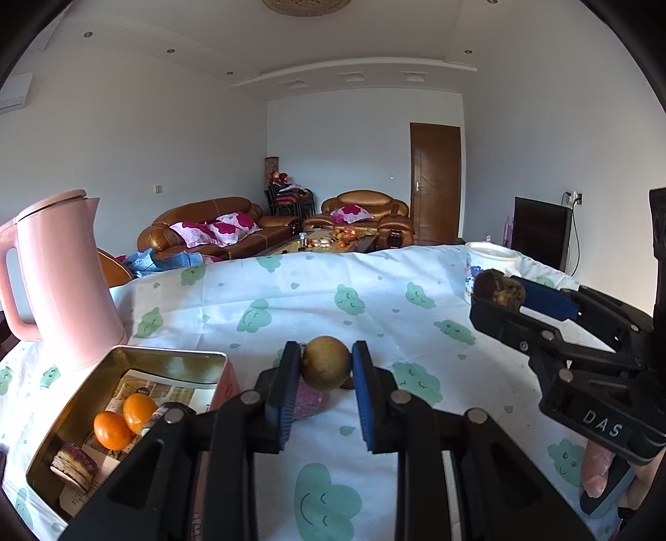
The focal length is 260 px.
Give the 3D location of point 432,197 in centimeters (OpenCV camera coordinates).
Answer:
(179.6, -147.0, 384.8)

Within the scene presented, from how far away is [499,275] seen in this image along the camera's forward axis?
127 mm

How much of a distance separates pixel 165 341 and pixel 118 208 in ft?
8.19

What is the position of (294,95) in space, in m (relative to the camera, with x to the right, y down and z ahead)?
(-0.591, -3.491, 3.736)

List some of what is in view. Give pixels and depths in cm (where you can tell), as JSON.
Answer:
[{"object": "small round brownish-green fruit", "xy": [326, 363], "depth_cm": 11.1}, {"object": "bench", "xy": [375, 291], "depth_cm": 41.3}, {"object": "open gold-coloured tin", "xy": [75, 420]}, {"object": "layered brown slice", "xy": [74, 466]}, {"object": "pink kettle", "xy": [63, 279]}]

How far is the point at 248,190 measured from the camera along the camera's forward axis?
12.706 ft

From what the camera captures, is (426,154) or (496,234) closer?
(496,234)

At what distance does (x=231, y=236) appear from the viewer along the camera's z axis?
2.51m

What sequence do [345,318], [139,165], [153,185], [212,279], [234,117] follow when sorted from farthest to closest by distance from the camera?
[234,117], [153,185], [139,165], [212,279], [345,318]

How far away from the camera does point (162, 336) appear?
301 mm

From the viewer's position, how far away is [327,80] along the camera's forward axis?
3.16 metres

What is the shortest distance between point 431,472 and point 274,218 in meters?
3.67

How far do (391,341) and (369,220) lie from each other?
3281 millimetres

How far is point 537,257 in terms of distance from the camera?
125.8cm

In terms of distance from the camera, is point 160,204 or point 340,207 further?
point 340,207

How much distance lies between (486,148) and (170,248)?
390.7cm

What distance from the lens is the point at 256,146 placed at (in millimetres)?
3894

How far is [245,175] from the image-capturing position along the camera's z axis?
12.305 ft
